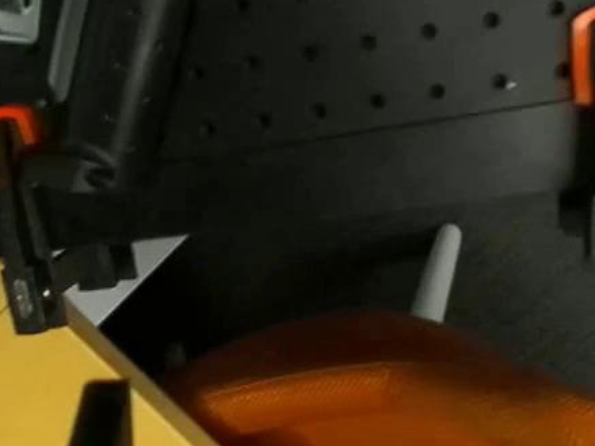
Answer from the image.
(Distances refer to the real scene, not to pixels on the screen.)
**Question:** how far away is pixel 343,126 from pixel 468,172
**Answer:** approximately 5.6 cm

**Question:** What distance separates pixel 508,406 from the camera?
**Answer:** approximately 61.2 cm

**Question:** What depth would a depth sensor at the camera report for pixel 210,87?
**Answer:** approximately 43.9 cm

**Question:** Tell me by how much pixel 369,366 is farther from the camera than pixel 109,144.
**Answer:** approximately 31.5 cm

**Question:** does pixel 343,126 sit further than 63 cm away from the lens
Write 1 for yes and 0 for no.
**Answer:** 0

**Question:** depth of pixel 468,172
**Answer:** approximately 42.5 cm

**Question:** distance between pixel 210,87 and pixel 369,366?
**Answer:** approximately 34.1 cm

